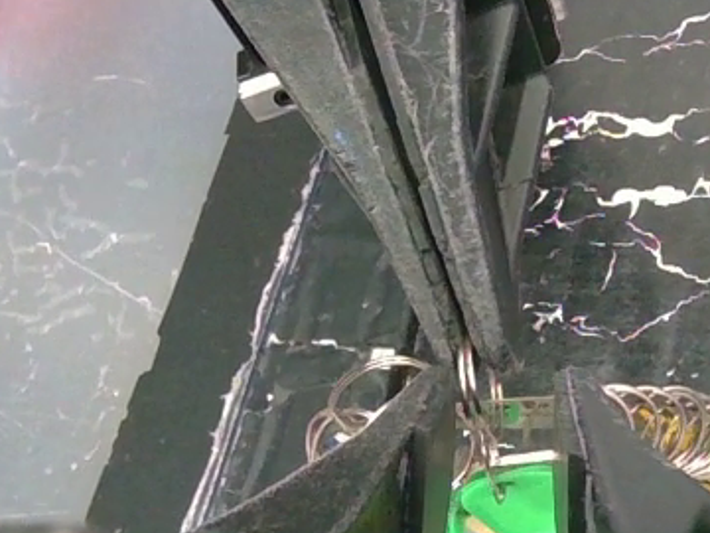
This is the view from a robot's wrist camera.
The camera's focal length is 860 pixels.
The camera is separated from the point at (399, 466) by 10.3 cm.
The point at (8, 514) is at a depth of 39.9 cm.
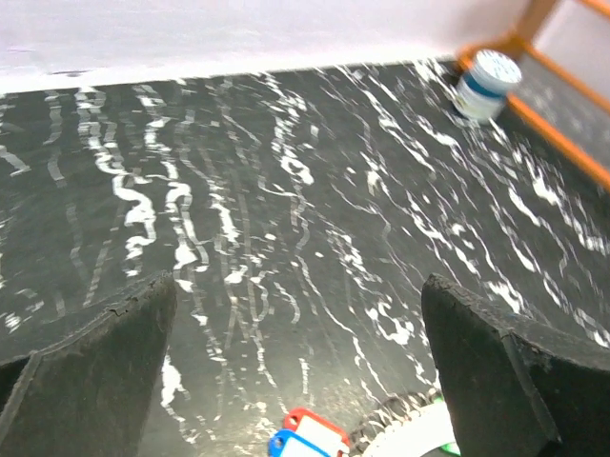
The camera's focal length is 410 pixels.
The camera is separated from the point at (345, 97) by 55.2 cm.
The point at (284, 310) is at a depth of 34.7 cm.
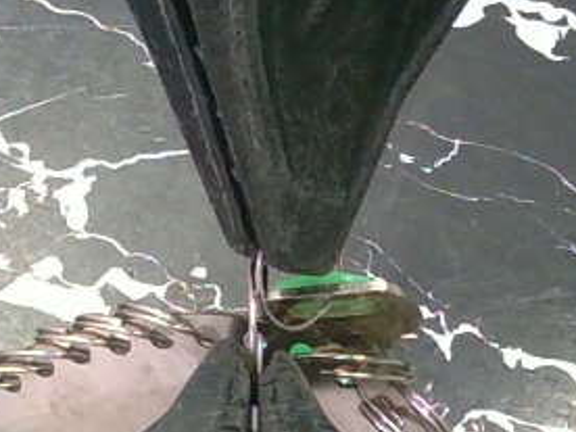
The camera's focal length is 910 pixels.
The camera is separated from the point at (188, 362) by 15.4 cm.
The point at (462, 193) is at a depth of 27.2 cm.
